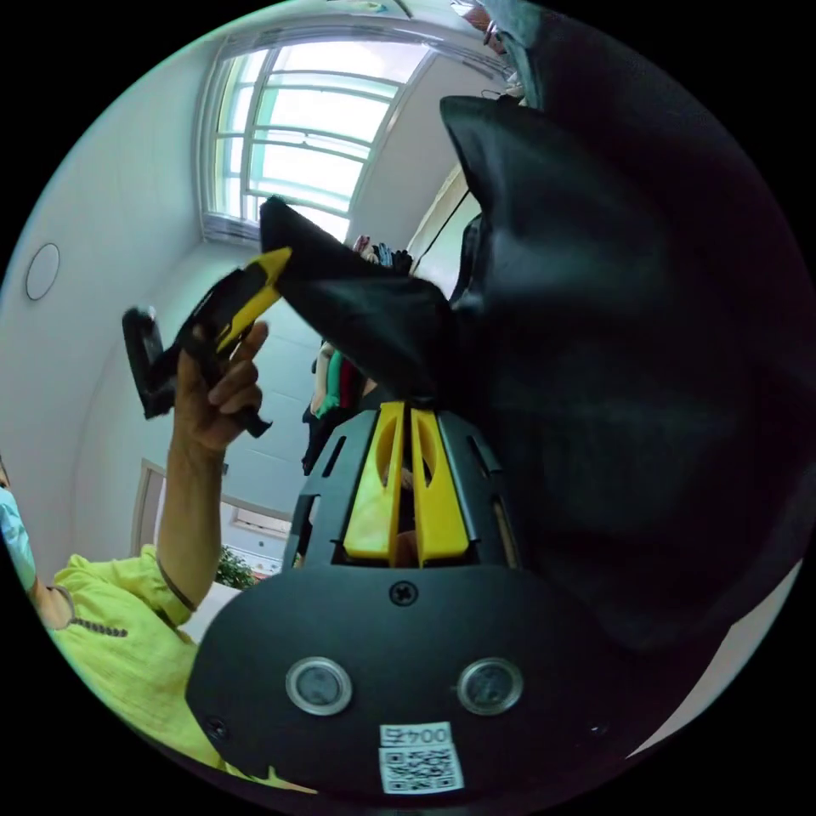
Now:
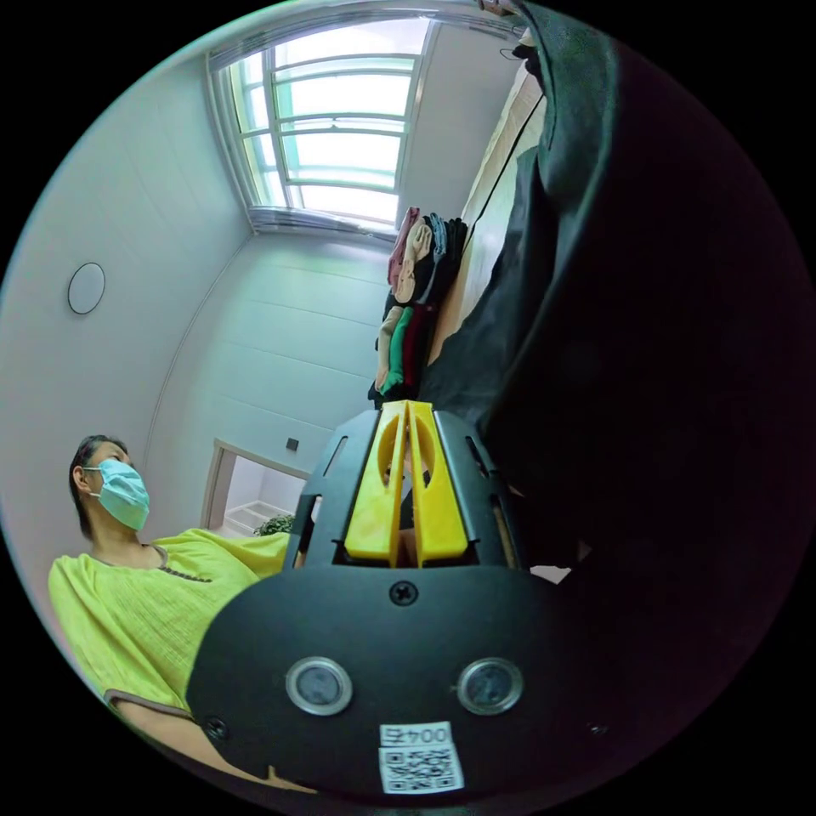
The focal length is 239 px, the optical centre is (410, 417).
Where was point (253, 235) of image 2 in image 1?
[202, 242]
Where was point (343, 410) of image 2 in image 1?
[277, 433]
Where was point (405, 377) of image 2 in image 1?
[342, 401]
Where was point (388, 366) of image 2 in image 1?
[326, 390]
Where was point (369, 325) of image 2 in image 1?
[306, 347]
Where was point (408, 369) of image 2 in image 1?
[345, 393]
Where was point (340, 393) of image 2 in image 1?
[273, 416]
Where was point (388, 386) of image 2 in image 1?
[324, 409]
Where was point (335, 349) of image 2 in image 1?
[270, 370]
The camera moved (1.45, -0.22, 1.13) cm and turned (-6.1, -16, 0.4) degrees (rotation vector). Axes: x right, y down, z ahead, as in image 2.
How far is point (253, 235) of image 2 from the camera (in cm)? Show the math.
In image 1: (202, 242)
Lens distortion: too large to triangulate
Depth by eye ~ 243.6 cm
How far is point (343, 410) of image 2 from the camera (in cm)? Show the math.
In image 1: (277, 433)
Lens distortion: too large to triangulate
Depth by eye ~ 223.7 cm
